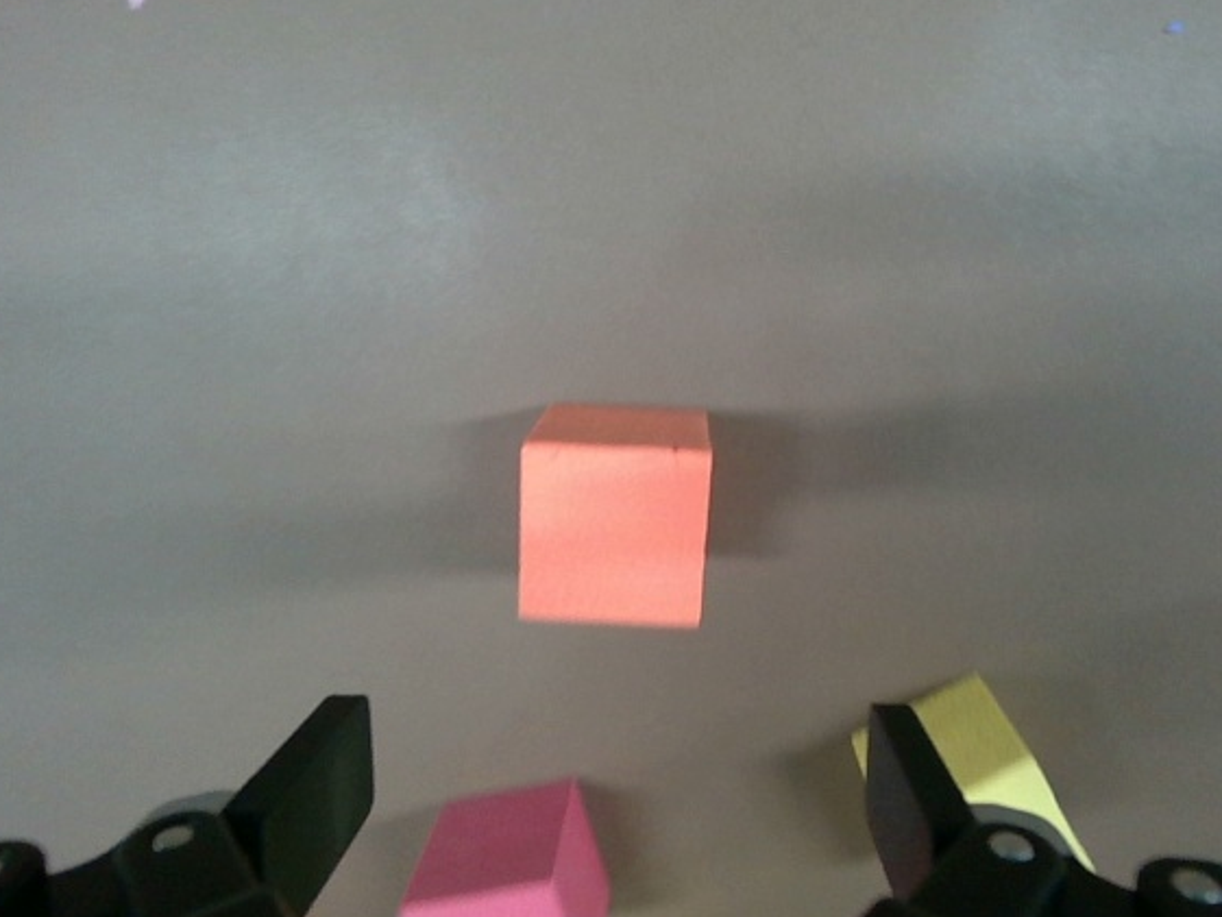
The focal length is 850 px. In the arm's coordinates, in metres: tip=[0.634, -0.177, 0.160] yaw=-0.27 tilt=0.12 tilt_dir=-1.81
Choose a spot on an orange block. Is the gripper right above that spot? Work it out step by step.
Orange block: pixel (615, 515)
Going straight down, the gripper lands at: (639, 551)
Offset right in the picture ~ -0.008 m
Offset up in the picture ~ 0.012 m
Picture right, in the arm's axes = (cos(yaw), sin(yaw)) = (cos(-0.27), sin(-0.27)) = (0.964, -0.267)
Picture up, in the arm's axes = (-sin(yaw), cos(yaw)) = (0.267, 0.964)
Move = offset right * picture right + offset up * picture up = -0.008 * (0.964, -0.267) + 0.012 * (0.267, 0.964) = (-0.005, 0.014) m
Target = tip + move = (0.634, -0.177) + (-0.005, 0.014) = (0.629, -0.163) m
Length of the move = sqrt((-0.005)**2 + 0.014**2) = 0.015 m
Lined up (within 0.02 m)? 0.015 < 0.02, so yes
